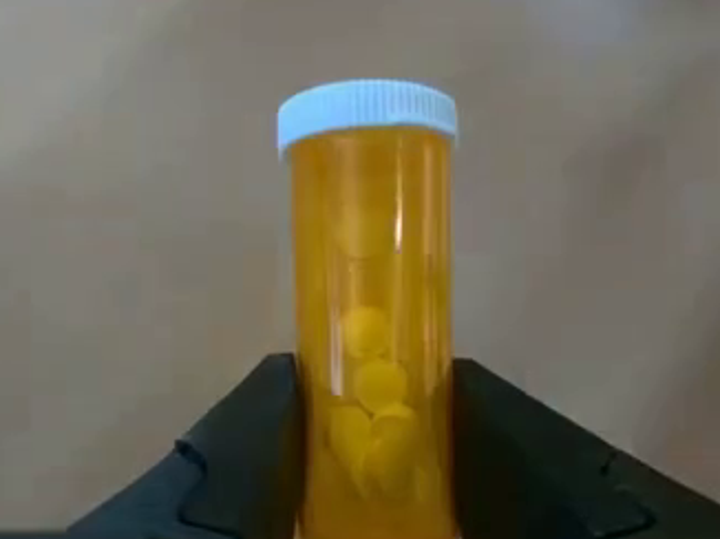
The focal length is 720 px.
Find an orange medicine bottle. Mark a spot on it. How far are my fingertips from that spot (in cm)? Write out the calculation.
Where the fingertips would meet: pixel (384, 393), depth ≈ 11.0 cm
Orange medicine bottle: pixel (365, 129), depth ≈ 9.4 cm
Ahead = object depth - fingertip depth = 9.4 - 11.0 = -1.6 cm
Right of the fingertips ≈ -0.4 cm
Down from the fingertips ≈ -3.7 cm
Distance = √(ahead² + right² + down²) = √((-1.6)² + (-0.4)² + (-3.7)²) = 4.1 cm
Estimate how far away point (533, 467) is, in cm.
7.3
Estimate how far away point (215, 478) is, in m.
0.067
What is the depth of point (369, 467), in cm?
9.2
